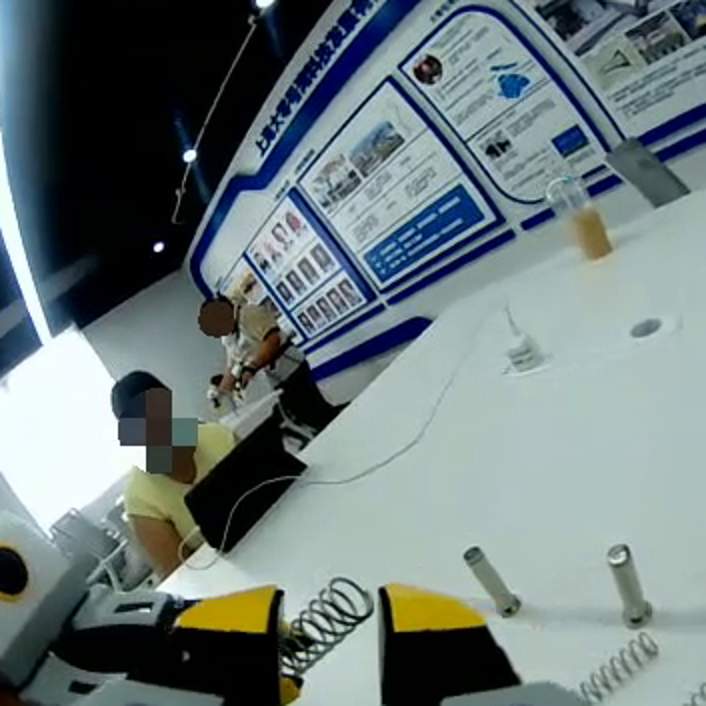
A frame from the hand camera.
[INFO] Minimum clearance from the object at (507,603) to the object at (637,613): 7 cm
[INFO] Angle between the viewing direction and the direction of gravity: 83 deg
